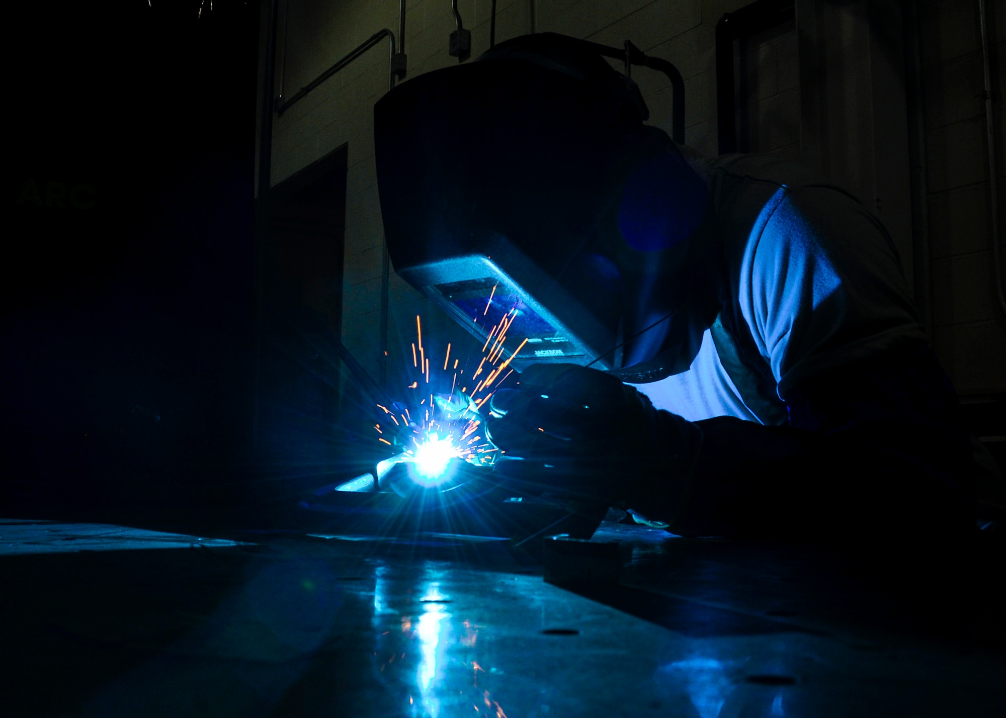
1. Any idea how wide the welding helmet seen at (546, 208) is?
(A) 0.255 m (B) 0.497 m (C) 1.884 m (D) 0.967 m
(A) 0.255 m
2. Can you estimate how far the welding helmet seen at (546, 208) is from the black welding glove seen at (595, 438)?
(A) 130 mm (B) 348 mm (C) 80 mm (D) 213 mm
(D) 213 mm
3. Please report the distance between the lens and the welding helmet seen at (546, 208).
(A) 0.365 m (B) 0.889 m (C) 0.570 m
(B) 0.889 m
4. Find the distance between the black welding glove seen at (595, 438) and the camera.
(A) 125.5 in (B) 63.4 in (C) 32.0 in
(C) 32.0 in
